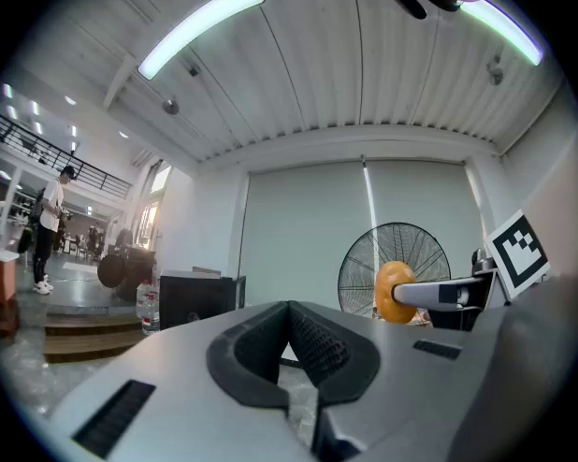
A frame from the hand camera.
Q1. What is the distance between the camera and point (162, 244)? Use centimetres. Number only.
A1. 244.1

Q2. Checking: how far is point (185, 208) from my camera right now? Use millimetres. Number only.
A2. 2388

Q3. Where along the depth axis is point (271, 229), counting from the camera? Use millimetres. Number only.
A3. 1986

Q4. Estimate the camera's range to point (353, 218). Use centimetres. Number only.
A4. 169.0

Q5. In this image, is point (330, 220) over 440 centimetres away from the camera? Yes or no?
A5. no

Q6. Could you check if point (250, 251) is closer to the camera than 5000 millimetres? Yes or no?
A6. yes

